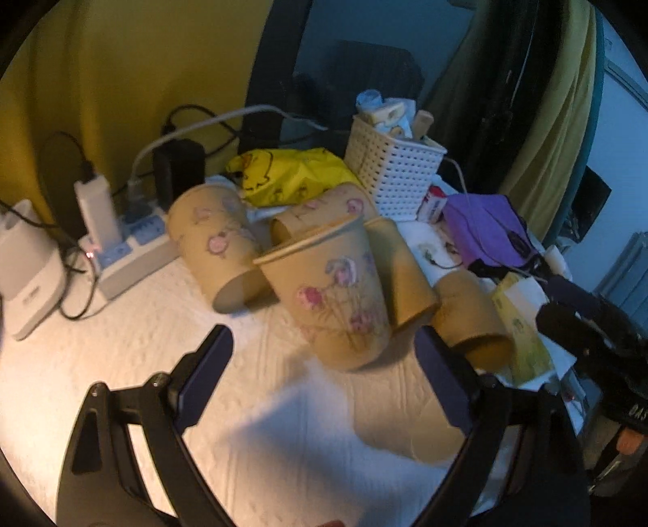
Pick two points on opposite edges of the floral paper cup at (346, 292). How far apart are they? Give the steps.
Actual size ≈ 5.7 cm
Edge pixels: (293, 318), (378, 277)
Size in pixels = sqrt((378 - 293)^2 + (318 - 277)^2) = 94 px
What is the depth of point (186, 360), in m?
0.080
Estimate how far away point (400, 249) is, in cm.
19.9
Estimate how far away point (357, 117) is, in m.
0.271
